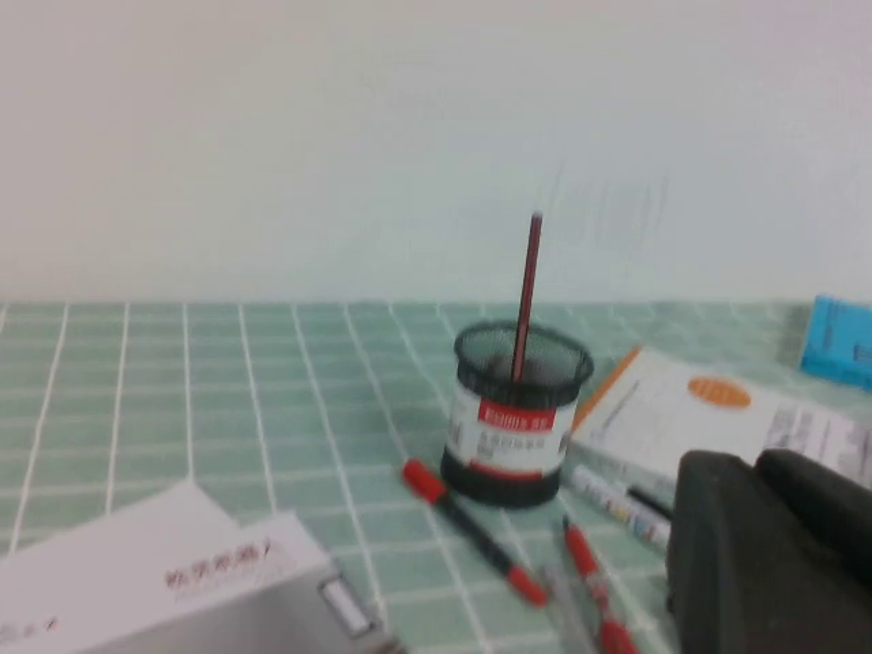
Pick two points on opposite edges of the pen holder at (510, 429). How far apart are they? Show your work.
Actual size ≈ 7.6 cm
Opposite edges: (454, 405), (571, 424)
Size in the image = √((571 - 454)² + (424 - 405)²) = 119 px
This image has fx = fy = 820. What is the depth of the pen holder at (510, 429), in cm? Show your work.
Depth = focal length × actual size / size in the image = 820 × 7.6 / 119 = 52.4 cm
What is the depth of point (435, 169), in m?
0.761
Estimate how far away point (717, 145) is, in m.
0.805
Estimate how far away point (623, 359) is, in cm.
75.2
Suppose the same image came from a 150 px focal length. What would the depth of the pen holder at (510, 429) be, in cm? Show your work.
Depth = focal length × actual size / size in the image = 150 × 7.6 / 119 = 9.6 cm
